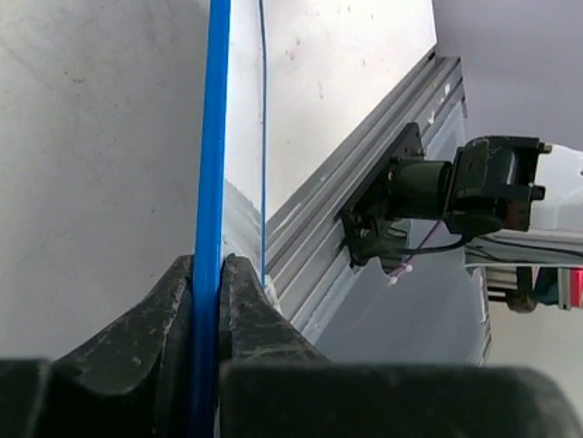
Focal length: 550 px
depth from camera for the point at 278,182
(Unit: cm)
42.9 centimetres

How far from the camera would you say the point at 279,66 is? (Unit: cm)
41.8 centimetres

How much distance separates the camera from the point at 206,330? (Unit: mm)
113 millimetres

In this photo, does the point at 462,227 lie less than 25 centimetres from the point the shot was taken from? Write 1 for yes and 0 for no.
0

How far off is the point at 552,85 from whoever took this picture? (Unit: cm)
76.6 centimetres

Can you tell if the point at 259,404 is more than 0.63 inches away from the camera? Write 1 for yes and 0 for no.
1

